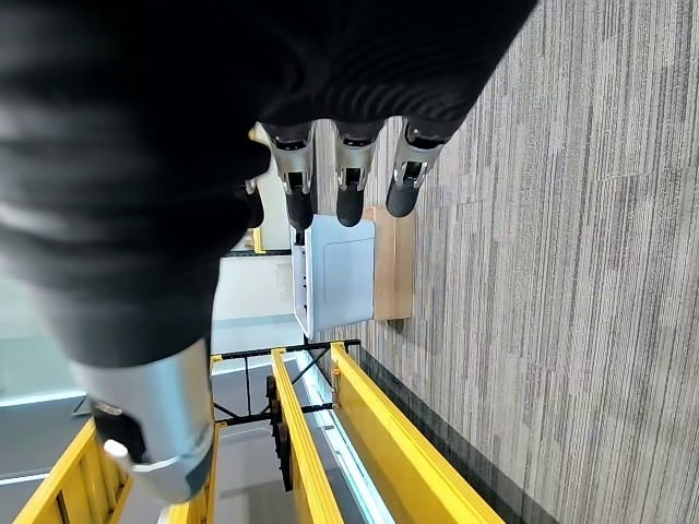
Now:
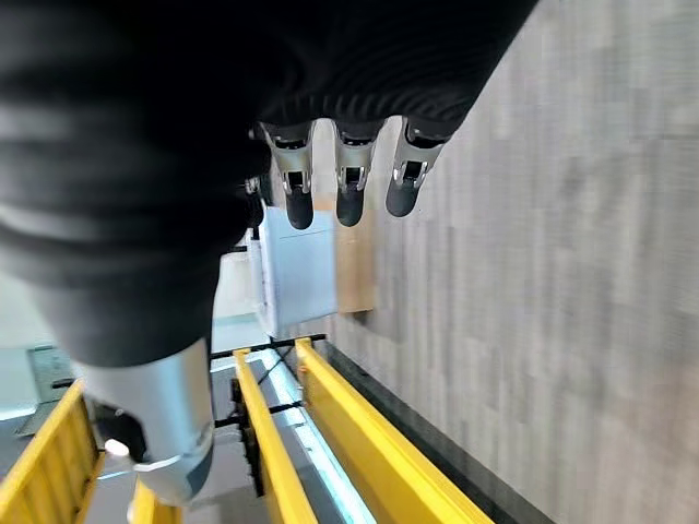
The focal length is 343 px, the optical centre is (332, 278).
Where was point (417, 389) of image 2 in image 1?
[450, 400]
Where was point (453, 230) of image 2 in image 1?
[497, 244]
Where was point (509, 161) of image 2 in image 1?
[559, 177]
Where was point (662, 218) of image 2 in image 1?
out of view
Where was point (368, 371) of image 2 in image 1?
[401, 379]
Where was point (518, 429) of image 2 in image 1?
[554, 449]
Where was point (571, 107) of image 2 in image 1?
[626, 127]
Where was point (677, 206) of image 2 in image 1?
out of view
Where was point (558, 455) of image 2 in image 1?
[595, 479]
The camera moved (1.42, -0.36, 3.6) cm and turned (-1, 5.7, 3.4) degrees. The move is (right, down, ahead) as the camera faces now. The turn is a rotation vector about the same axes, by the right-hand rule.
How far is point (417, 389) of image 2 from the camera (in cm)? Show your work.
Same point in image 1: (450, 400)
Lens distortion: small
Corrected for the turn = (450, 400) rotated by (1, -5.7, -3.4) degrees = (419, 384)
Parallax in y = 384 − 389 = -5 px, too small to triangulate
Estimated depth ≈ 110.7 cm
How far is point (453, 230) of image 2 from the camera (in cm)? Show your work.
Same point in image 1: (497, 244)
Lens distortion: small
Corrected for the turn = (497, 244) rotated by (1, -5.7, -3.4) degrees = (455, 231)
Parallax in x = 455 − 453 = 2 px, too small to triangulate
Estimated depth ≈ 86.3 cm
